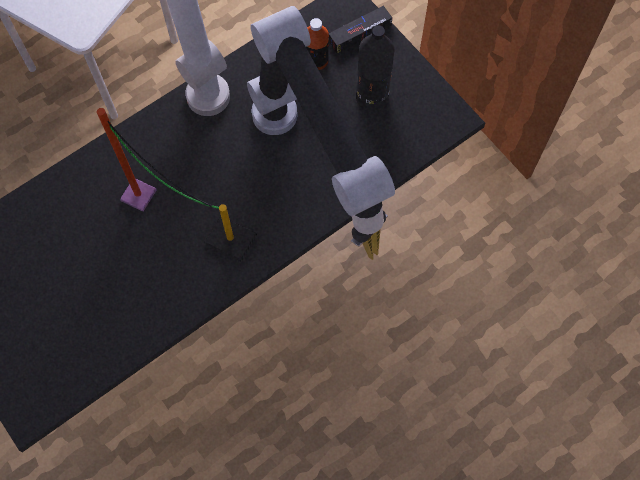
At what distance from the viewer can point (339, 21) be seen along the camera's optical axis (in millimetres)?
2597

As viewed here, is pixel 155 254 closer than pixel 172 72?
Yes

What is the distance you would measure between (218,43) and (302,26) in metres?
1.586

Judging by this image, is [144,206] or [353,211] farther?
[144,206]

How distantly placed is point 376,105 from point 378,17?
0.896 feet

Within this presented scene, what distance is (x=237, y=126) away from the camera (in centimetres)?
247.6

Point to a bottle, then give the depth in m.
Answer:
[318, 43], 2.424 m

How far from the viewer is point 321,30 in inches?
94.82

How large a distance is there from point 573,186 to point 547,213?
5.70 inches

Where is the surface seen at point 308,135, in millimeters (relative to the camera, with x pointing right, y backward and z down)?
(-31, -2465, -278)

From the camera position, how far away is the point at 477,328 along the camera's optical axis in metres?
3.083

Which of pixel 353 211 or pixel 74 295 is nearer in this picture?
pixel 353 211

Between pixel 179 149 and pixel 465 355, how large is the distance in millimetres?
1211

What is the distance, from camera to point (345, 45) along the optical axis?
2546 millimetres

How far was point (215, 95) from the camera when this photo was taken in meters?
2.453

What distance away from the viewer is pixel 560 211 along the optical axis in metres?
3.238

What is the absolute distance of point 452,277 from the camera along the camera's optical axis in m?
3.150

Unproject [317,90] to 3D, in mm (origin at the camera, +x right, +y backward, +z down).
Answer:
(-5, -1945, -314)
